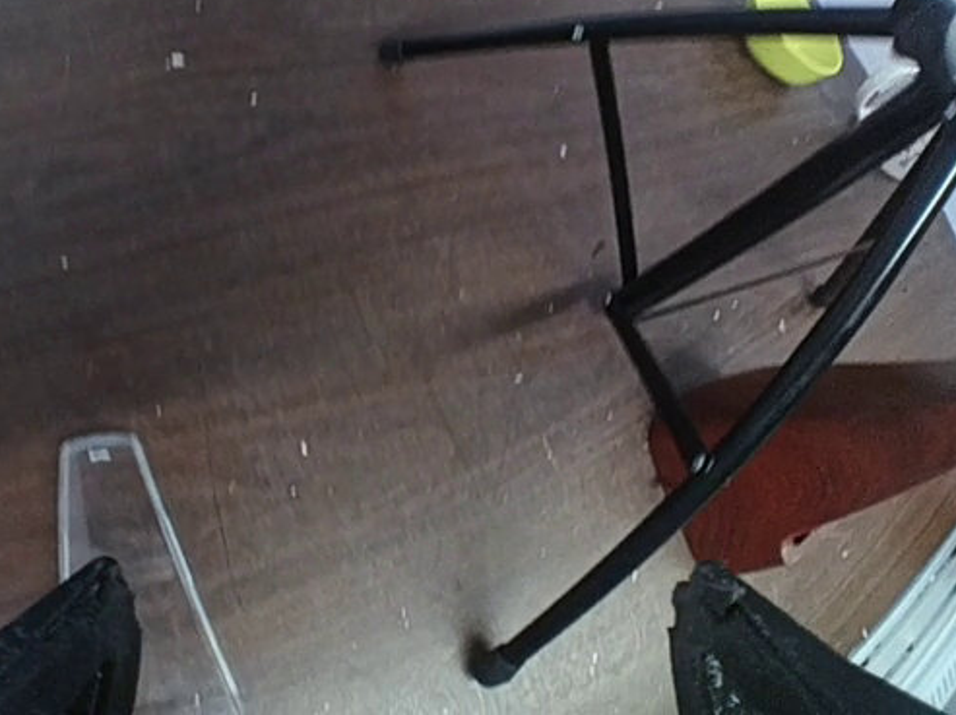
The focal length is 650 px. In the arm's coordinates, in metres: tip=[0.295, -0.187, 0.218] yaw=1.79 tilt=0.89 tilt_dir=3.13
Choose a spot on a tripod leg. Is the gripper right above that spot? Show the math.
Tripod leg: at (918, 200)
Spot straight below the gripper: (282, 569)
Error right in the image ≈ 0.160 m
Error up in the image ≈ 0.094 m
Image right, in the arm's axes = (cos(yaw), sin(yaw)) = (cos(1.79), sin(1.79)) = (-0.217, 0.976)
Image up, in the arm's axes = (-sin(yaw), cos(yaw)) = (-0.976, -0.217)
Move = error right · image right + error up · image up = 0.160 · (-0.217, 0.976) + 0.094 · (-0.976, -0.217) = (-0.126, 0.136) m
Goal = tip + move = (0.295, -0.187) + (-0.126, 0.136) = (0.169, -0.051) m
Length of the move = √((-0.126)² + 0.136²) = 0.185 m
Lined up (within 0.02 m)? 0.185 ≥ 0.02, so no
